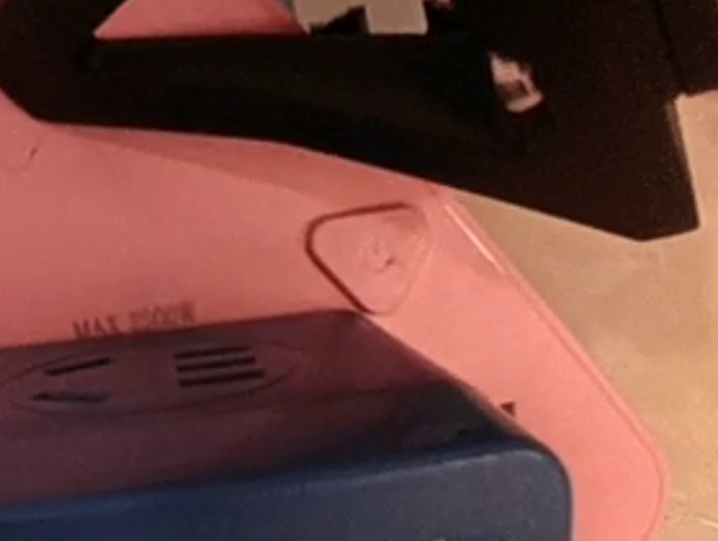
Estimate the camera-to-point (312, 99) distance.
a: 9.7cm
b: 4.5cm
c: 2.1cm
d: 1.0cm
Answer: a
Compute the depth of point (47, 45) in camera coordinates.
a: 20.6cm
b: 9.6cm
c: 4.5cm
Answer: b
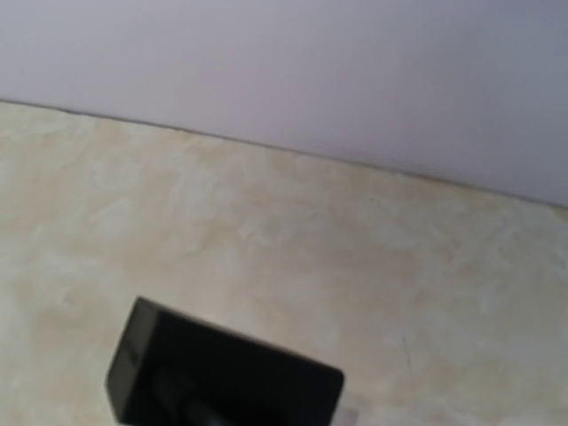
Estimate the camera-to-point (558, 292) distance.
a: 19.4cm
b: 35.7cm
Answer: a
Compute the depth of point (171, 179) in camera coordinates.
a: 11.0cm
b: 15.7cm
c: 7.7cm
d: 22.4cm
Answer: d
